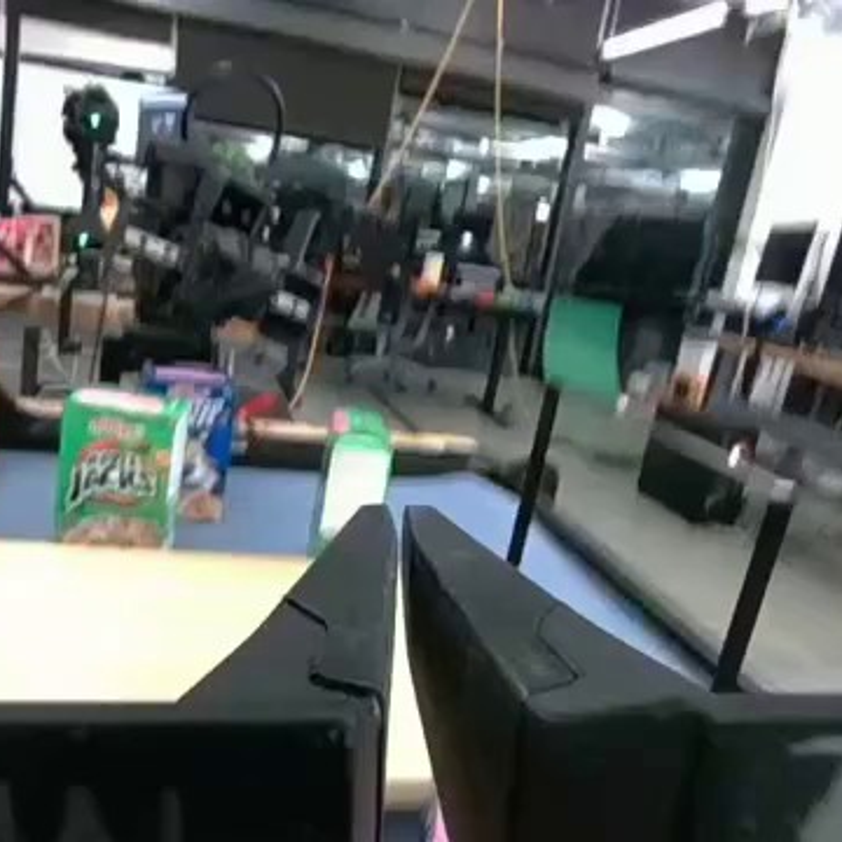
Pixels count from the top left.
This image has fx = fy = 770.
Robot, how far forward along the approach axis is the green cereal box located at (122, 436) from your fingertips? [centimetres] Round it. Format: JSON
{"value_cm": 35}
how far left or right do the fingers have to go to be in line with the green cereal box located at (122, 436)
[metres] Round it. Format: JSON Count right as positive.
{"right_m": -0.15}
